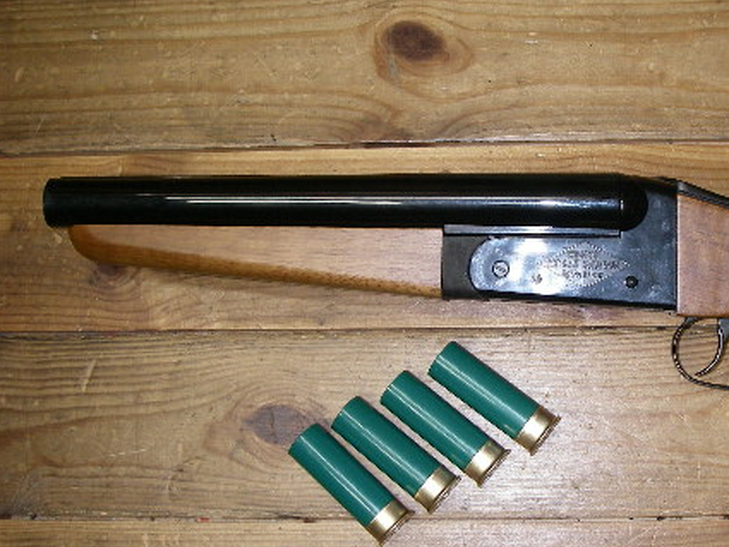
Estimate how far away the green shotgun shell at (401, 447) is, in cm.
58.6
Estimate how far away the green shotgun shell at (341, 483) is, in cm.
58.5
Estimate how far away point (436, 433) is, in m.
0.576
